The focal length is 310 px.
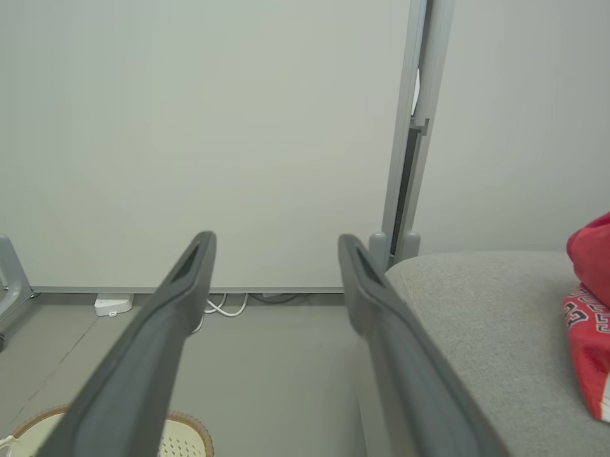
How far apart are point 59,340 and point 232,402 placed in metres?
0.491

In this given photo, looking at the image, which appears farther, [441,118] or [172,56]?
[441,118]

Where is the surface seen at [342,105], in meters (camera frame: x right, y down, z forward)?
(0.073, -0.246, 0.624)

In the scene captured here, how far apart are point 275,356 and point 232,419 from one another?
0.551ft

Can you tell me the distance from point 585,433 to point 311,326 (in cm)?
62.2

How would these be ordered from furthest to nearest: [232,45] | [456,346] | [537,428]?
1. [232,45]
2. [456,346]
3. [537,428]

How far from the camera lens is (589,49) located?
23.14 inches

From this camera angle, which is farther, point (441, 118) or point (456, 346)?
point (441, 118)

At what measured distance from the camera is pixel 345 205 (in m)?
0.721

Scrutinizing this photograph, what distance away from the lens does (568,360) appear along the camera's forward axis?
0.890ft

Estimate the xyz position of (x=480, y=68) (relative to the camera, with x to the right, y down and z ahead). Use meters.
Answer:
(0.331, -0.304, 0.601)

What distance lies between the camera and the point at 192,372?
2.185 ft

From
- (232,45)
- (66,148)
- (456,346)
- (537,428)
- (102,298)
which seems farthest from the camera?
(102,298)

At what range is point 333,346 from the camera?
2.458 feet

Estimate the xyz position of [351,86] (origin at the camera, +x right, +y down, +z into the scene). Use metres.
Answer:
(0.088, -0.277, 0.609)

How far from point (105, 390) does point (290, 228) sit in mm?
687

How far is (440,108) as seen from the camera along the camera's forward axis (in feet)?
2.082

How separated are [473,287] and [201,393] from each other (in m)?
0.551

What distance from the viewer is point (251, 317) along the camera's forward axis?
2.705 ft

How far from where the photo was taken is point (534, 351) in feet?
0.938

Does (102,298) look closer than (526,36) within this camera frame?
No

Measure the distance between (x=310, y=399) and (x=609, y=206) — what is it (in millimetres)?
804

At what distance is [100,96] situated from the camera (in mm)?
589
